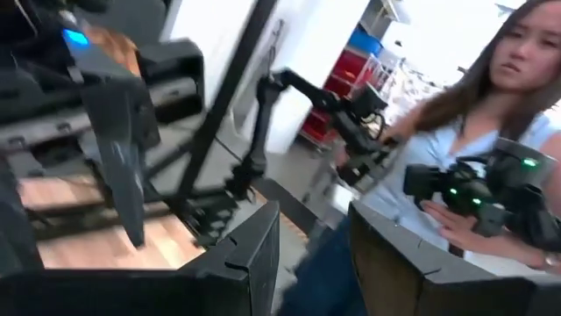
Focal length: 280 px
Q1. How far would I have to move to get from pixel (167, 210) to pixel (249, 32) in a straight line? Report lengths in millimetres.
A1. roughly 473 millimetres

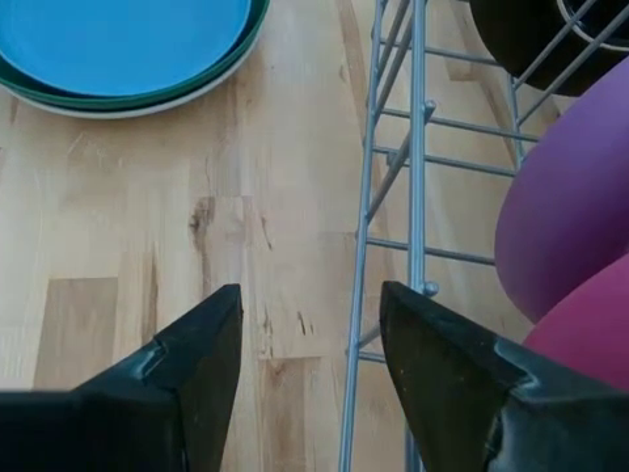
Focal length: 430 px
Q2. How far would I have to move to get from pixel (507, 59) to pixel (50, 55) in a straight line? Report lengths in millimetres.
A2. roughly 341 millimetres

